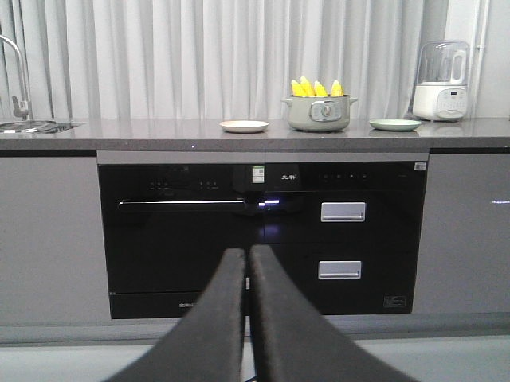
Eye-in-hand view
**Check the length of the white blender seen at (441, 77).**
About 0.36 m

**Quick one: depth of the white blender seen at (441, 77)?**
About 1.86 m

